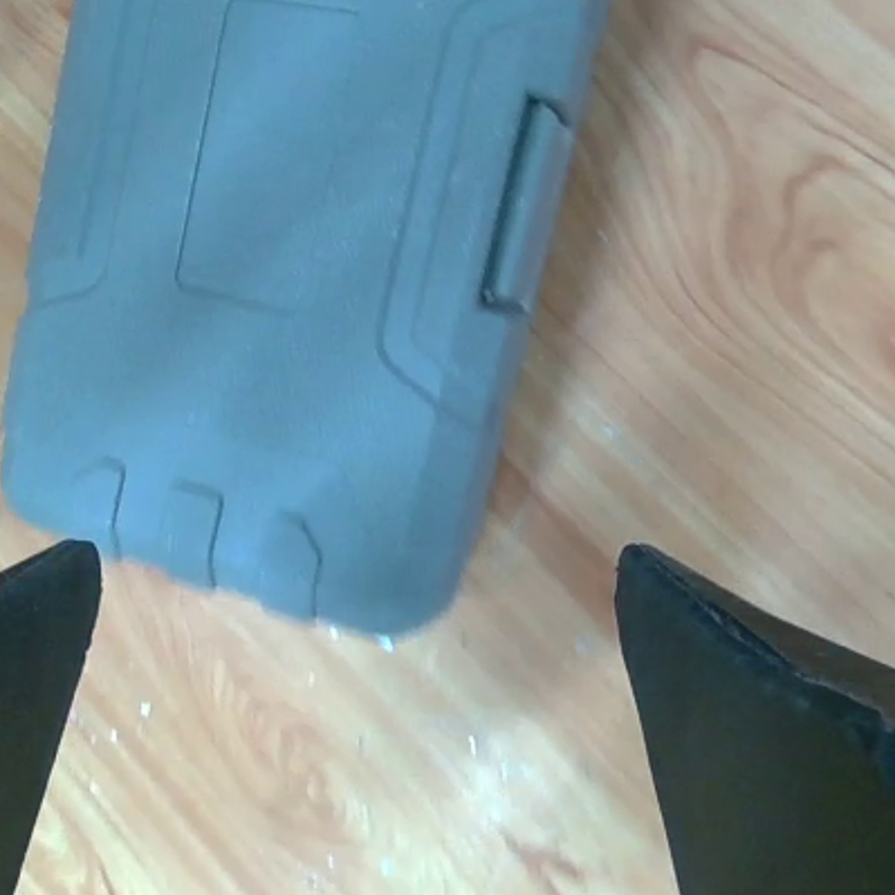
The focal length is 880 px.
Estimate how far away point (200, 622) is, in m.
0.256
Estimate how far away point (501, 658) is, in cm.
23.2
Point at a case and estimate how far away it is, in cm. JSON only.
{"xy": [310, 149], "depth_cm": 18.8}
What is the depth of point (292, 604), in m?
0.196
